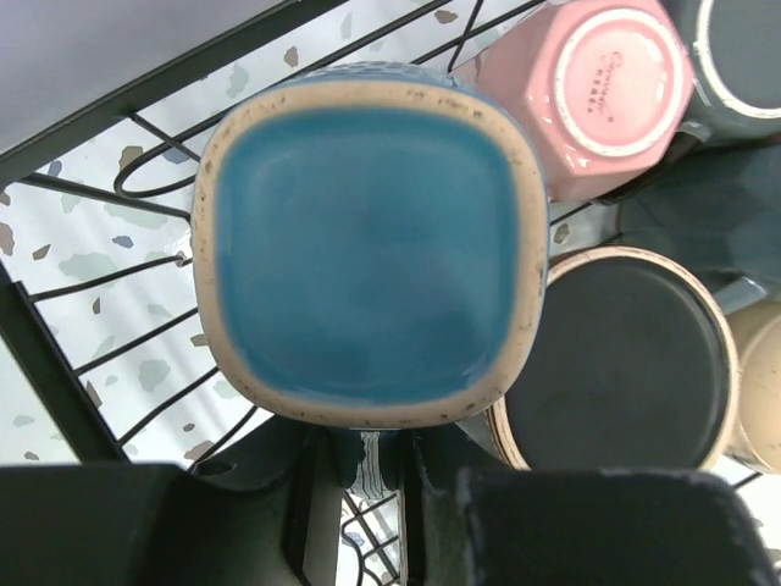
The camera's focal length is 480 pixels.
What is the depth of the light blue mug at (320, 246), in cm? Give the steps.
True span ≈ 5.5 cm
Endpoints: (193, 246), (547, 246)
Apparent span = 547 − 193 = 354 px
Distance = focal length × true span / apparent span = 480 × 5.5 / 354 = 7.5 cm
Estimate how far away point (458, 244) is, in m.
0.075
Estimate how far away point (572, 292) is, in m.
0.169
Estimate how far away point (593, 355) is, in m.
0.172
